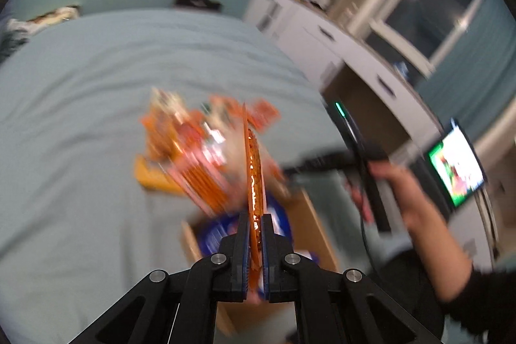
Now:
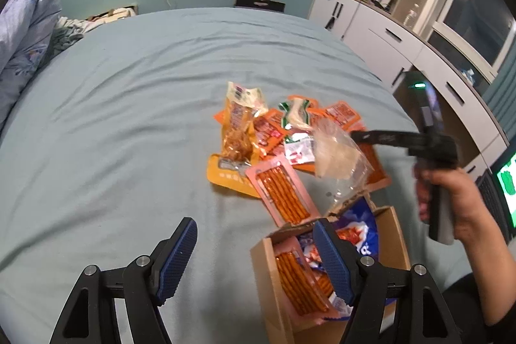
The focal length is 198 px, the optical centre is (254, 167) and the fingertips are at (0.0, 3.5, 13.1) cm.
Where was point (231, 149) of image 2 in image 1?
[155, 151]
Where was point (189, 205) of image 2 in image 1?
[122, 204]
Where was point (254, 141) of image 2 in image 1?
[175, 143]
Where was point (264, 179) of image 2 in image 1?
[185, 176]
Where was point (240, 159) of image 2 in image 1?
[164, 160]
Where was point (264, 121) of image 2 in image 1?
[185, 124]
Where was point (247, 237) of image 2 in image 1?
[176, 228]
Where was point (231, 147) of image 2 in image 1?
[156, 149]
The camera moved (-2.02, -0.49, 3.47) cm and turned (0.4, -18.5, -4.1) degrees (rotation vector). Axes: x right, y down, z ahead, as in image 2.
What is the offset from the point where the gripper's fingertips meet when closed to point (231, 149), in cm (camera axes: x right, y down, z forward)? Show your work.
Match in image 1: (155, 151)
Lens distortion: small
Corrected for the turn = (155, 151) rotated by (-0.4, 18.5, 4.1) degrees = (227, 150)
Disparity in x = 227 - 231 = -4 px, too small to triangulate
Estimated depth ≈ 26.0 cm
Right of the camera = (x - centre x) × depth / focal length = (231 - 254) × 26.0 / 198 = -3.0 cm
Down from the camera = (y - centre y) × depth / focal length = (149 - 167) × 26.0 / 198 = -2.4 cm
Offset = (right, down, depth) - fingertips = (-3.0, -2.4, 26.0) - (0.0, 3.5, 13.1) = (-3.0, -5.9, 12.9) cm
Between the fingers? no
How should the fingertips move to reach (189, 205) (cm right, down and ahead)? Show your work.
Match in image 1: (122, 204)
Lens distortion: too large to triangulate
Estimated depth ≈ 22.8 cm
Right of the camera ≈ -7.8 cm
Down from the camera ≈ 4.6 cm
Offset = (right, down, depth) - fingertips = (-7.8, 4.6, 22.8) - (0.0, 3.5, 13.1) = (-7.8, 1.1, 9.7) cm
Between the fingers? no
